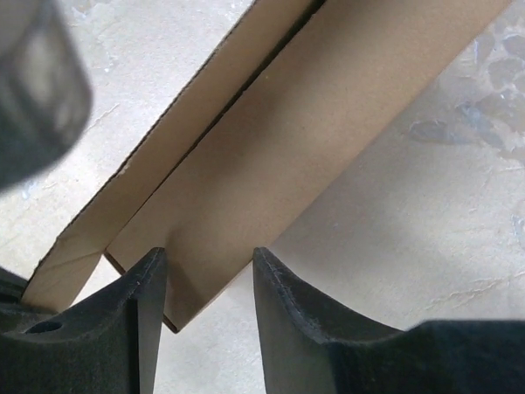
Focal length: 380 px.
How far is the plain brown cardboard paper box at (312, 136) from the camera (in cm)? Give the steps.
True size ≈ 4.8 cm
Endpoints: (255, 79), (344, 168)
Size in pixels = √((344 - 255)² + (168 - 79)²) = 126 px
Depth = focal length × true size / size in pixels = 380 × 4.8 / 126 = 14.5 cm
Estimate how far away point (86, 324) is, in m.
0.075
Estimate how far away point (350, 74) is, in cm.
13.9
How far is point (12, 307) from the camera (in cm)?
12.3
